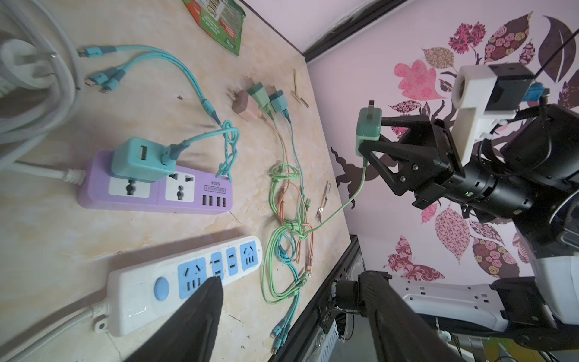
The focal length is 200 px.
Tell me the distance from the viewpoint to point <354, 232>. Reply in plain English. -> From the lens, point <354, 232> is about 83.9 cm away.
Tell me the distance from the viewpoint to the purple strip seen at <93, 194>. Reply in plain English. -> From the lens, the purple strip seen at <93, 194> is about 17.9 cm away.
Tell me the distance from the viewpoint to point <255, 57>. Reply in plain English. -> From the lens, point <255, 57> is about 50.7 cm away.
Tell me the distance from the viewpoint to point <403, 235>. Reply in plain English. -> From the lens, point <403, 235> is about 74.5 cm away.
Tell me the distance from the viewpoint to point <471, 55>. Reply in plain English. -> From the lens, point <471, 55> is about 61.3 cm away.
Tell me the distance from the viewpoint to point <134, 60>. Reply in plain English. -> From the lens, point <134, 60> is about 25.8 cm away.
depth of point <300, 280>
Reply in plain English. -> Seen from the camera, point <300, 280> lies at a depth of 44.3 cm.
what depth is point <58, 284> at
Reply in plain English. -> The photo places point <58, 284> at a depth of 17.1 cm.
